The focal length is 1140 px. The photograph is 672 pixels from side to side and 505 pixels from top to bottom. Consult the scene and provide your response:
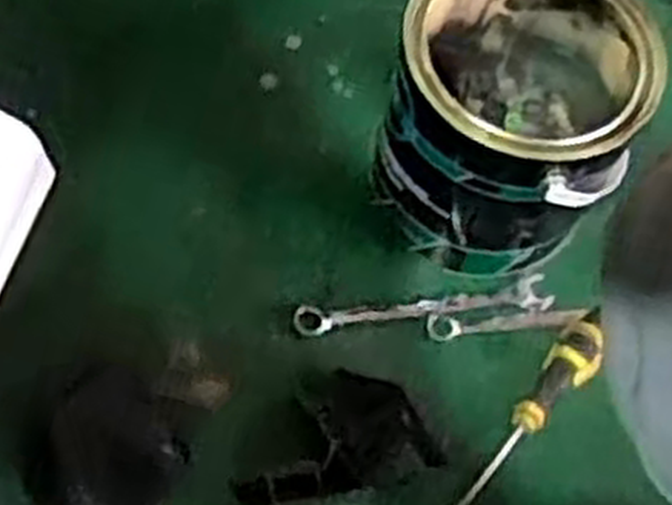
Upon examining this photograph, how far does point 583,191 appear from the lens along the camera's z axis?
705 mm

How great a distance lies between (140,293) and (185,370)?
0.09m

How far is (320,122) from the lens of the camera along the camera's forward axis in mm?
861

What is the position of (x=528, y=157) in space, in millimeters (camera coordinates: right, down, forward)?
(111, -54, 674)

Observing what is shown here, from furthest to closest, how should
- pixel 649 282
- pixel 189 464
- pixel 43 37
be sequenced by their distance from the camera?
pixel 43 37 > pixel 189 464 > pixel 649 282

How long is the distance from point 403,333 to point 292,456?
0.406 feet

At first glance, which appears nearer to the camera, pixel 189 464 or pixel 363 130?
pixel 189 464

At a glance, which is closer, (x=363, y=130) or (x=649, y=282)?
(x=649, y=282)

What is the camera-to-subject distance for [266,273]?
82.3 centimetres

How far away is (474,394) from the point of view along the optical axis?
755mm

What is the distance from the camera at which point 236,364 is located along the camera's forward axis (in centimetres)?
73.7

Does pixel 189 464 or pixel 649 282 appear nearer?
pixel 649 282

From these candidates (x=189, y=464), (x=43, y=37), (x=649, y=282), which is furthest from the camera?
(x=43, y=37)

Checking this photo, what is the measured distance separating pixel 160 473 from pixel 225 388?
0.07m

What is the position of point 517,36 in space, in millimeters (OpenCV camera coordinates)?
(128, -153, 830)

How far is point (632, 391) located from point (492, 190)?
0.30m

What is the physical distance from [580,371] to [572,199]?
120 millimetres

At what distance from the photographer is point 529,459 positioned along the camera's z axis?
75.0cm

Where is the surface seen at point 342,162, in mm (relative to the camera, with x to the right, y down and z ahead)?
(4, -66, 853)

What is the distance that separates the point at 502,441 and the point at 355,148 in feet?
0.81

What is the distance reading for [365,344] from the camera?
766 mm

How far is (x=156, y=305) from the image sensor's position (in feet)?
2.60

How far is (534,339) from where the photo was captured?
30.90 inches
